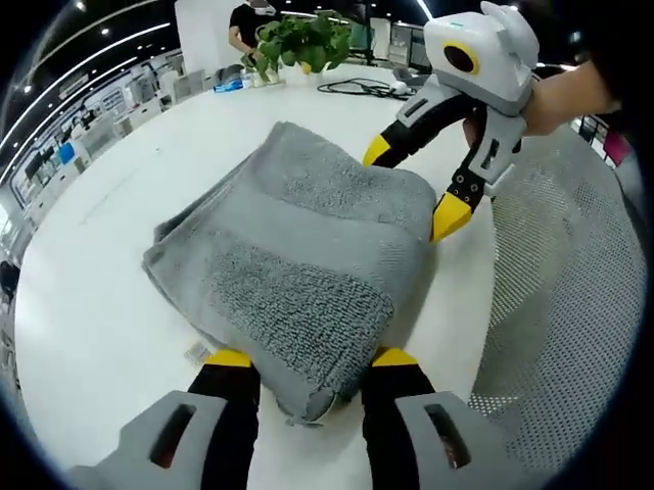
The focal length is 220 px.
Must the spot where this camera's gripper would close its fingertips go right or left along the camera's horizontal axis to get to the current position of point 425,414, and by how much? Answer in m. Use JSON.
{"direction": "right", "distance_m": 0.035}

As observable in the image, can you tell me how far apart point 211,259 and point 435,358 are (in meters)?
0.160

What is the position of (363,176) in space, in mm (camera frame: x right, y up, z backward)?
(33, 54, -155)

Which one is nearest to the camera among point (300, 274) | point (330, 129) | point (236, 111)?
point (300, 274)

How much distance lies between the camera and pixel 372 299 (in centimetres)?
9.5

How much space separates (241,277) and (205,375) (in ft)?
0.181

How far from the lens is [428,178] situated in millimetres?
235

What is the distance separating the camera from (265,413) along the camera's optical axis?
10.0cm

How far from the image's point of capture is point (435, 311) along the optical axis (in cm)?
13.7

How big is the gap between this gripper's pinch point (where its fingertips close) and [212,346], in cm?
7.3

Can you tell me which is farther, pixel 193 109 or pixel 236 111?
pixel 193 109

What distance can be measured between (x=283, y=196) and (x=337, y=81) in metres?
0.765

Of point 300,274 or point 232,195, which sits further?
point 232,195

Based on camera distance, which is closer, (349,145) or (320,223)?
(320,223)

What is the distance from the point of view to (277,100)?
460 mm

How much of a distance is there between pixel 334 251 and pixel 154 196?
27.7 cm

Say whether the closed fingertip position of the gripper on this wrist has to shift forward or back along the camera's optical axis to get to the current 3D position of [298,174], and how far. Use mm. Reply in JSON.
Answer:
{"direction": "forward", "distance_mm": 40}

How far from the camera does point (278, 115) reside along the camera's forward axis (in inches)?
14.66

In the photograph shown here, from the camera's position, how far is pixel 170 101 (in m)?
1.678

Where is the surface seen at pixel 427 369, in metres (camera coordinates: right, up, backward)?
(0.071, -0.079, -0.113)

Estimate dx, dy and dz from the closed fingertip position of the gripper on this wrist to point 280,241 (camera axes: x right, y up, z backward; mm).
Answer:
(-21, 54, -3)

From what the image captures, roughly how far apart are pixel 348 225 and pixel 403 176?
0.209 feet

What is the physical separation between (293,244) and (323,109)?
0.392 meters

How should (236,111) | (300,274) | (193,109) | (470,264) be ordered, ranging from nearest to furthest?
(300,274), (470,264), (236,111), (193,109)

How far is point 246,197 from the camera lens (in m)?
0.158

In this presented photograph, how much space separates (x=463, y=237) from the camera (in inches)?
7.03

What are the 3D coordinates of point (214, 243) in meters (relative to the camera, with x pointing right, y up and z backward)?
(-0.070, 0.003, -0.132)
